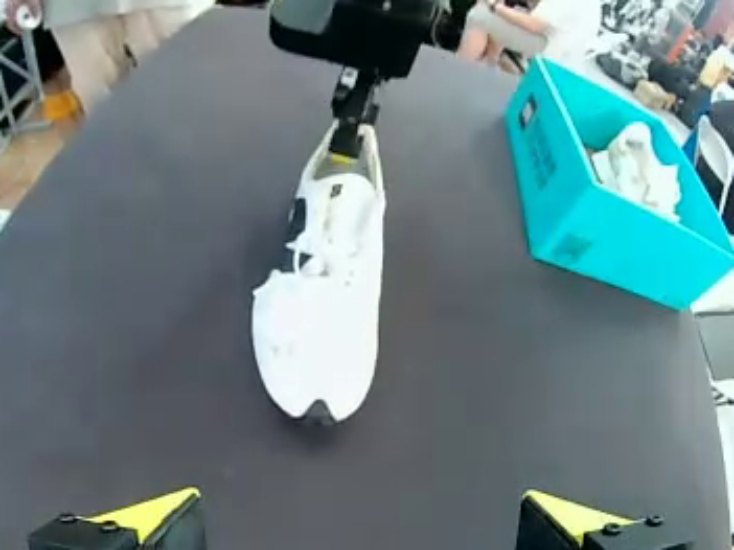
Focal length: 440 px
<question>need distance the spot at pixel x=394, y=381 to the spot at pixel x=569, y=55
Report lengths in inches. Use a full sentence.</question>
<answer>A string stretched from the spot at pixel x=394, y=381 to the spot at pixel x=569, y=55 would measure 87.2 in.</answer>
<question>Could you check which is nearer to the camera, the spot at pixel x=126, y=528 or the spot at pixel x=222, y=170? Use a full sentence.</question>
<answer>Out of the spot at pixel x=126, y=528 and the spot at pixel x=222, y=170, closest to the camera is the spot at pixel x=126, y=528.</answer>
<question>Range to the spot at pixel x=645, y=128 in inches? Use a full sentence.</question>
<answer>From where the picture was taken, the spot at pixel x=645, y=128 is about 25.3 in away.</answer>
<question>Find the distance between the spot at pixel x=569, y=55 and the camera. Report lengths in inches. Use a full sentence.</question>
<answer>The camera is separated from the spot at pixel x=569, y=55 by 75.1 in.</answer>
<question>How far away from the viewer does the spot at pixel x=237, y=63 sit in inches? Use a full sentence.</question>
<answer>In this image, the depth of the spot at pixel x=237, y=63 is roughly 26.5 in.</answer>
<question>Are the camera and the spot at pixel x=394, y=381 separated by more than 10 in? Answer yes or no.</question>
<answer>yes</answer>
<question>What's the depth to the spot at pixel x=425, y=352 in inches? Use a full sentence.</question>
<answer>The spot at pixel x=425, y=352 is at a depth of 16.4 in.</answer>
